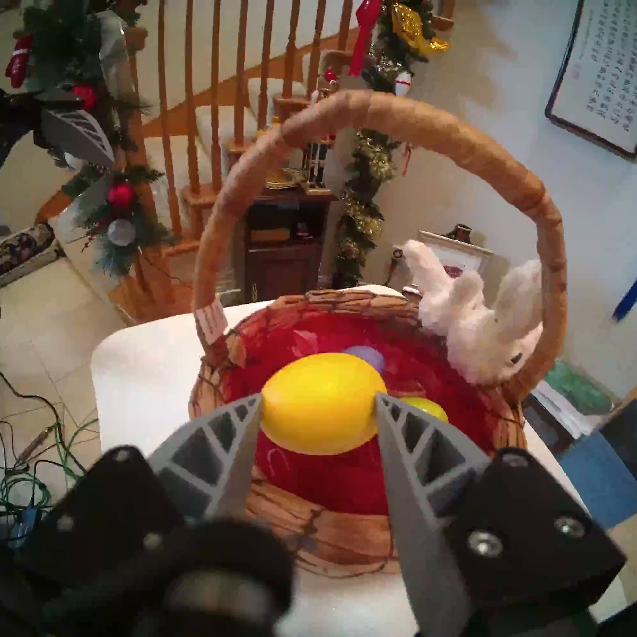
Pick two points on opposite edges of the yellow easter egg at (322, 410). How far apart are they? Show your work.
True size ≈ 4.3 cm
Edges: (322, 454), (324, 353)
Size in the image = √((324 - 322)² + (454 - 353)²) = 101 px
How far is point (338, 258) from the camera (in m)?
1.363
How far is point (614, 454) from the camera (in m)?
0.812
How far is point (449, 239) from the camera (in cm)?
122.1
